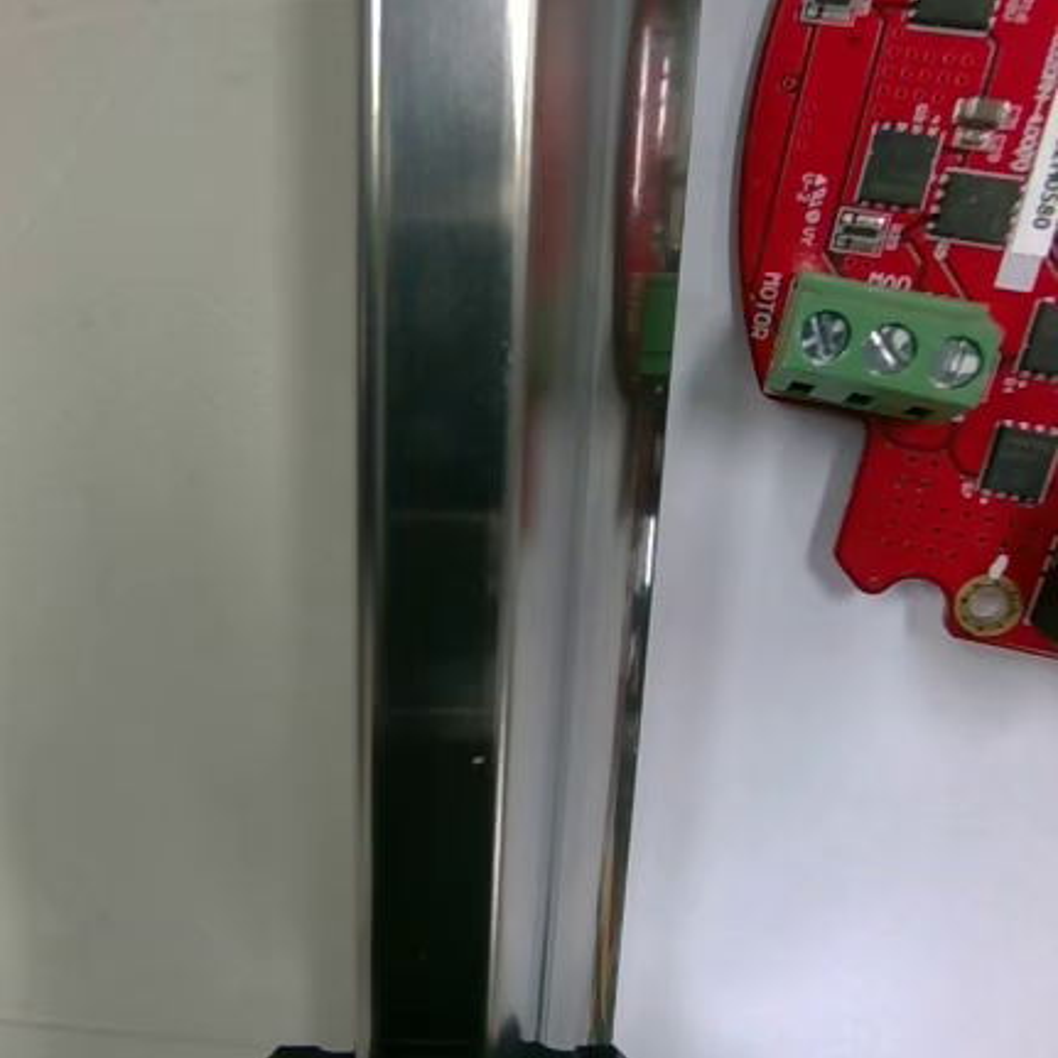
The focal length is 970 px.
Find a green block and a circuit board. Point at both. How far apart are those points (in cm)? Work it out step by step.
Green block: pixel (826, 342), depth: about 8.2 cm
Circuit board: pixel (899, 182), depth: about 8.2 cm
Offset across the image: about 1.5 cm
Depth offset = 8.2 - 8.2 = 0.0 cm
Distance = sqrt(offset across the image^2 + depth offset^2) = sqrt(1.5^2 + 0.0^2) = 1.5 cm
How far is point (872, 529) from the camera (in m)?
0.091
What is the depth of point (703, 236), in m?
0.088
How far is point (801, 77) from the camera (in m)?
0.081
